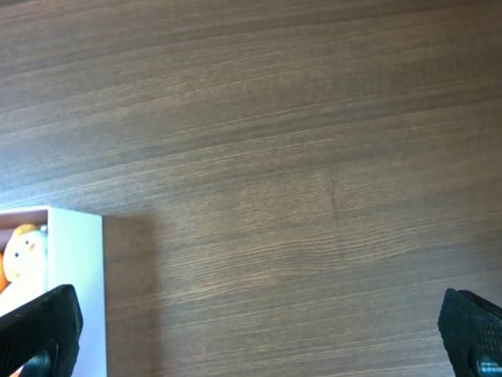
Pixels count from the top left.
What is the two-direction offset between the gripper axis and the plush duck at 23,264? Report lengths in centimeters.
Left: 22.4 centimeters; down: 15.0 centimeters
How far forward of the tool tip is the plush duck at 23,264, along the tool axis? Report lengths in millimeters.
~198 millimeters
